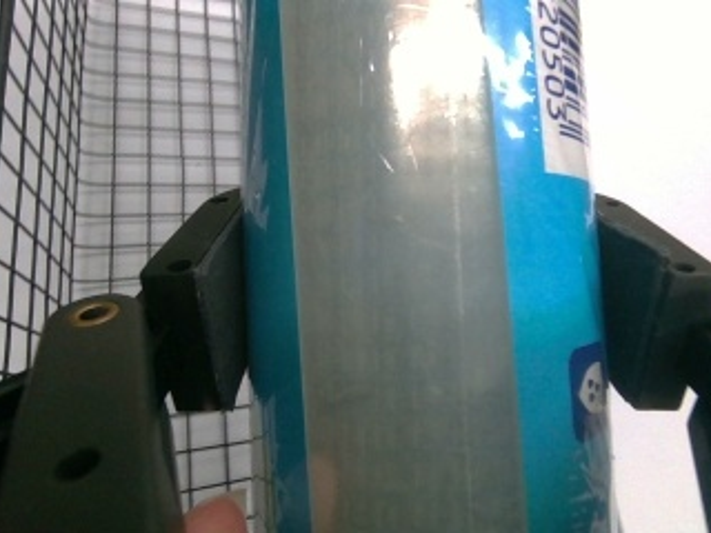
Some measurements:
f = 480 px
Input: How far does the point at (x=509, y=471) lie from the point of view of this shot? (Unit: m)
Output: The distance from the camera to the point at (x=509, y=471) is 0.066 m.
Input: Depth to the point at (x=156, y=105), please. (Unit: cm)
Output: The point at (x=156, y=105) is at a depth of 30.2 cm.
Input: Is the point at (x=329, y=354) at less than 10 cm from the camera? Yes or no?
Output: yes
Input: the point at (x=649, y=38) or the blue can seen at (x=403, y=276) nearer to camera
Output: Between the blue can seen at (x=403, y=276) and the point at (x=649, y=38), the nearer to the camera turns out to be the blue can seen at (x=403, y=276).
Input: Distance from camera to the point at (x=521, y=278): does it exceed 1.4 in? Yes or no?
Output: yes
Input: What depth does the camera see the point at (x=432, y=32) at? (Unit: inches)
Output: From where the picture was taken, the point at (x=432, y=32) is about 2.8 in away.
